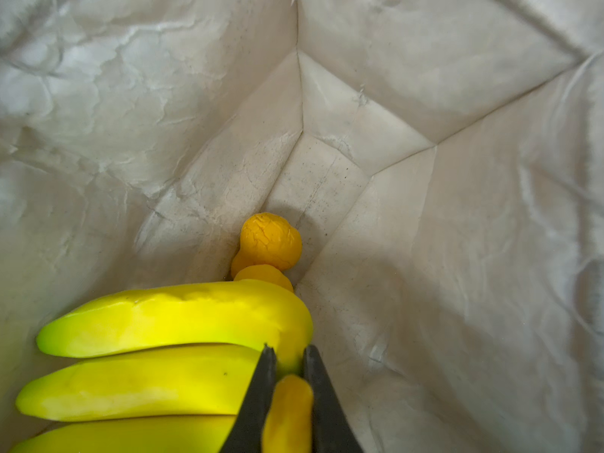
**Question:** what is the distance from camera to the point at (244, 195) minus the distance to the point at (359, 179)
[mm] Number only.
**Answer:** -63

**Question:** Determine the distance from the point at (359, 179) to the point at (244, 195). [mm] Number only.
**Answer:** 153

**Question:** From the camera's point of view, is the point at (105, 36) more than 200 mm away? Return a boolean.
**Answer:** False

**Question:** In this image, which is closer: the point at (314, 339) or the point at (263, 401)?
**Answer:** point at (263, 401)

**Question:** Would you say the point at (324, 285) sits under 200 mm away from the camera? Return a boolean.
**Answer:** False

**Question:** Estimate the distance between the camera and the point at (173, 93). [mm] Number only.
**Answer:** 134

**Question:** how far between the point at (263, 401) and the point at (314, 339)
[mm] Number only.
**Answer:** 202

